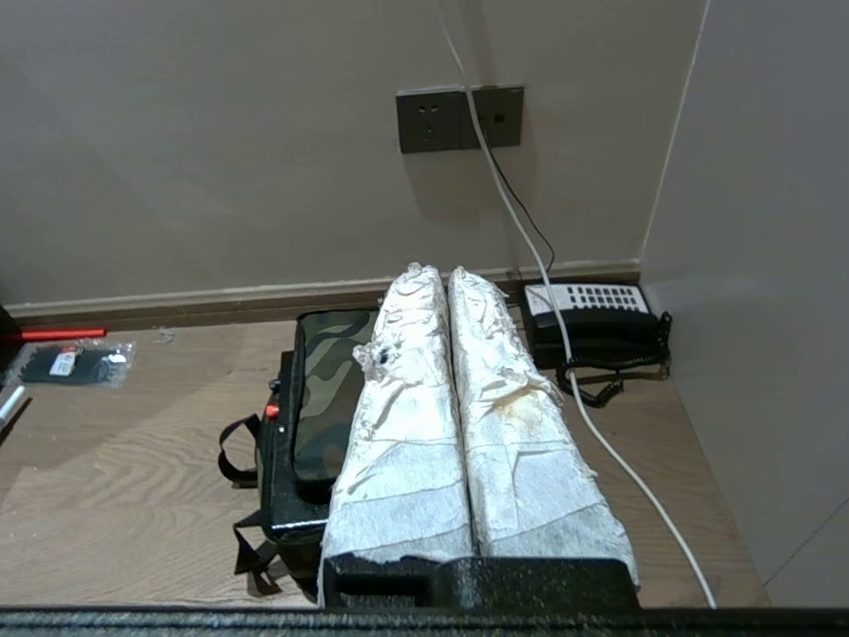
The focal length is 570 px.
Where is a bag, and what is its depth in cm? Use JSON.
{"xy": [300, 432], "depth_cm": 68.1}
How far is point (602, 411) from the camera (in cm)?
88.2
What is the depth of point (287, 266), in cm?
100.7
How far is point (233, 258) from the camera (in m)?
0.99
